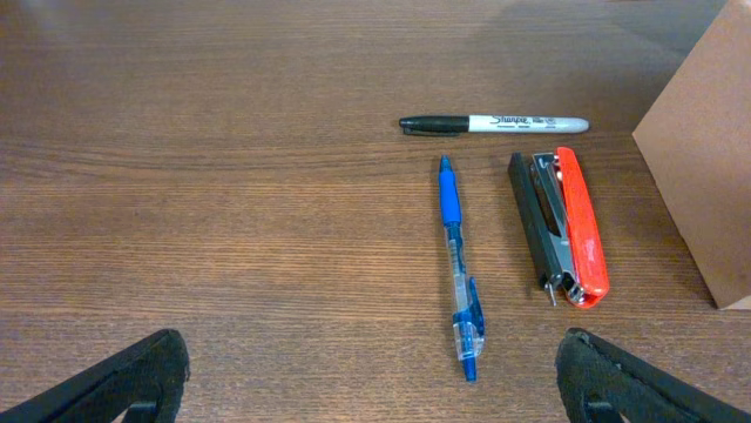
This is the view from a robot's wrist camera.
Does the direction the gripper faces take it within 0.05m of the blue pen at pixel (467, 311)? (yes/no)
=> no
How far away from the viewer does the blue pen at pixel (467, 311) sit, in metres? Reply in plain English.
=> Around 0.201m.
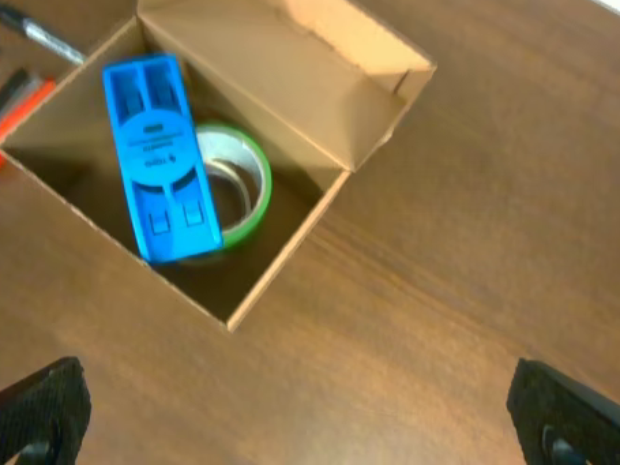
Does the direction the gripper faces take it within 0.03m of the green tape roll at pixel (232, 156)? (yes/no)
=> no
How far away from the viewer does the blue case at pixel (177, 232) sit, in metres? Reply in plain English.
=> Around 0.296m.
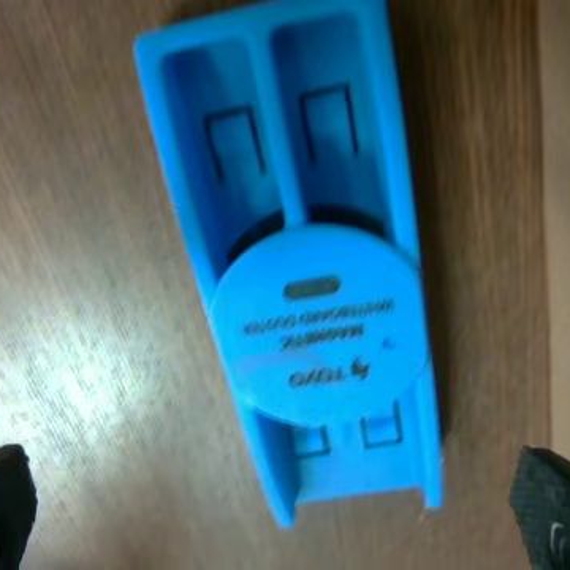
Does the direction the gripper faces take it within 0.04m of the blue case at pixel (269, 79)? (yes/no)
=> no
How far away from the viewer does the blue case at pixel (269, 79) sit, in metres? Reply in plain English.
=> Around 0.109m.
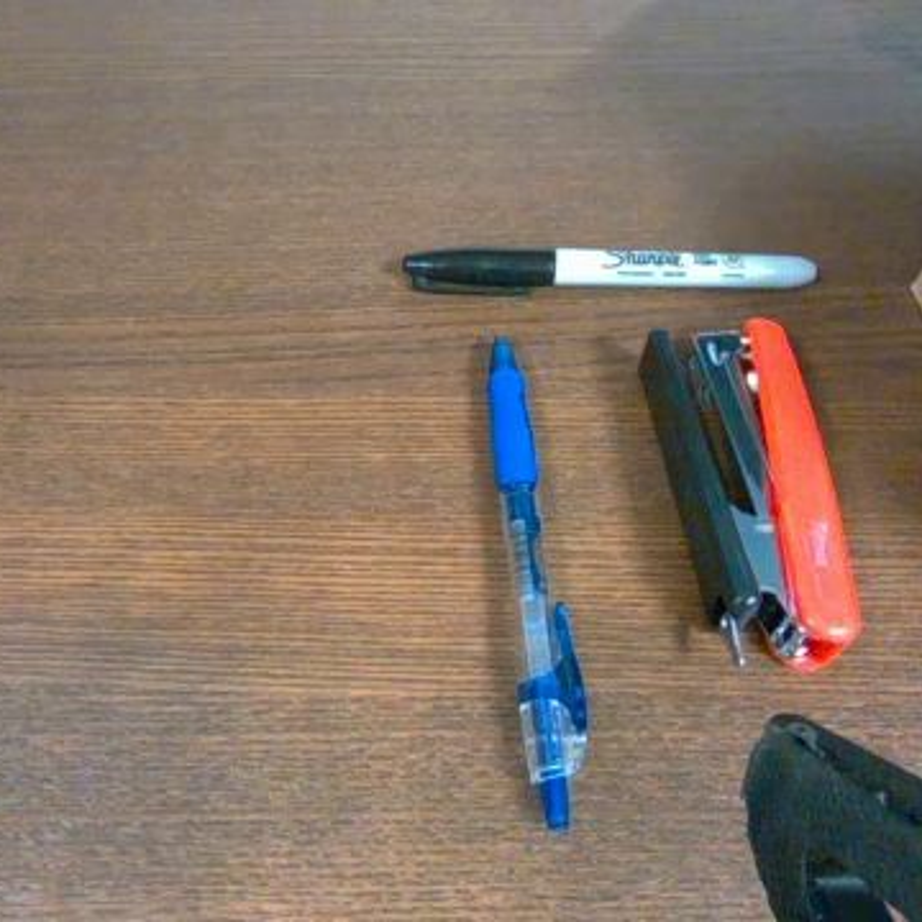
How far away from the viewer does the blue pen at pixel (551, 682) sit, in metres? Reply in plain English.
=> Around 0.200m.
